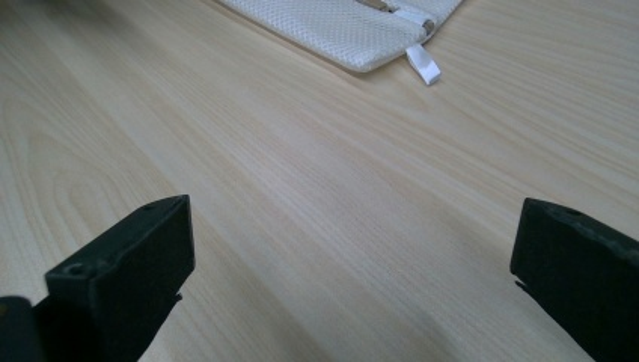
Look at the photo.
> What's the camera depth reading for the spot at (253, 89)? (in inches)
~8 inches
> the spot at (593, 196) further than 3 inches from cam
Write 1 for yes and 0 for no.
1
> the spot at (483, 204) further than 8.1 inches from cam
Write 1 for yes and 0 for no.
0
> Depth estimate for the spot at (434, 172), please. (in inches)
~6 inches
